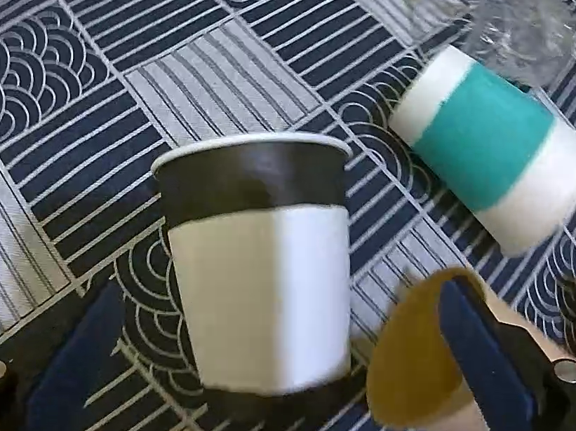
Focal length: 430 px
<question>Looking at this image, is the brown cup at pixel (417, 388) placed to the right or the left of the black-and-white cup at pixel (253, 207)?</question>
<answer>right</answer>
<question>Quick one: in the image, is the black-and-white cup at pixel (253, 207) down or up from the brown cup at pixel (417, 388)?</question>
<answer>up</answer>
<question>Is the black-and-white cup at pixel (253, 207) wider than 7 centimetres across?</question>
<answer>no</answer>
